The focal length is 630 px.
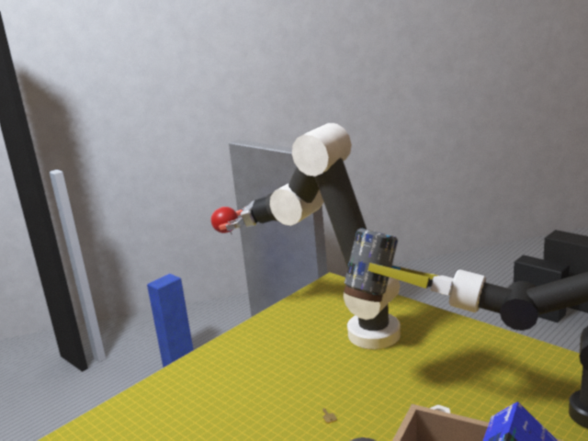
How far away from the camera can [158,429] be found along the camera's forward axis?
1259 mm

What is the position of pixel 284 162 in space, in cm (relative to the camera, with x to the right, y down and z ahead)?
(-3.9, -23.4, 253.7)

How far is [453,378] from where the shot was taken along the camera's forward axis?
52.52 inches

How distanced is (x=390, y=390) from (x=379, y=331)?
0.578 feet

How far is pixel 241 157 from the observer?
2716 millimetres

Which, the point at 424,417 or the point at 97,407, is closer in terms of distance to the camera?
the point at 424,417

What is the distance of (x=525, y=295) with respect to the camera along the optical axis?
1128 mm

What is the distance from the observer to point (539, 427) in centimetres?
100.0

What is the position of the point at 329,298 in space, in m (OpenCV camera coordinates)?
(0.095, 0.208, 1.703)

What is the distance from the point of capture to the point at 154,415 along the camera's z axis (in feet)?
4.266

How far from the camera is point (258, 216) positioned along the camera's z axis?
1575 millimetres

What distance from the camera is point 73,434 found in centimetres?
126.7

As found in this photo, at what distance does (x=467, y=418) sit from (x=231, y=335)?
652 millimetres

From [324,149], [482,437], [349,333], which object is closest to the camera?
[482,437]

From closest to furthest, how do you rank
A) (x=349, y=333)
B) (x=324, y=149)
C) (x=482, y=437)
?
(x=482, y=437), (x=324, y=149), (x=349, y=333)

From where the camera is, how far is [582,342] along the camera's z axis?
44.71 inches

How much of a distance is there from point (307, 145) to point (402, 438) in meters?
0.621

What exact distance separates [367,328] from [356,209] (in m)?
0.281

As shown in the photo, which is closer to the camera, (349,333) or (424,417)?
(424,417)

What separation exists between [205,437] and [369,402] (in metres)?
0.334

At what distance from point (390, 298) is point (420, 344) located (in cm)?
12.7

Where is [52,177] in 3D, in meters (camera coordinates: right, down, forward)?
(-1.018, -0.181, 2.652)
